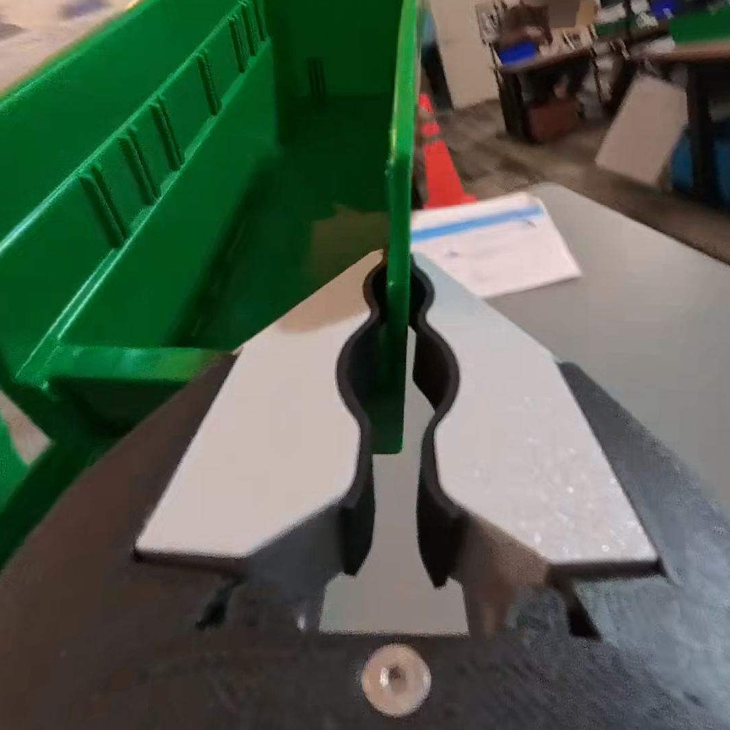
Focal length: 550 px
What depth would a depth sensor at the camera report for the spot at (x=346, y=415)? about 3.3 in
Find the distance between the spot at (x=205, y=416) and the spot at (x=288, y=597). about 1.1 in
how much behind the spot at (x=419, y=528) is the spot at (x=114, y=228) about 3.8 in
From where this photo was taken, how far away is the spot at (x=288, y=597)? about 2.9 in
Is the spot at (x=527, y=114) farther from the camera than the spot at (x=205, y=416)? yes
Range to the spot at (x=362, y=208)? about 10.3 in
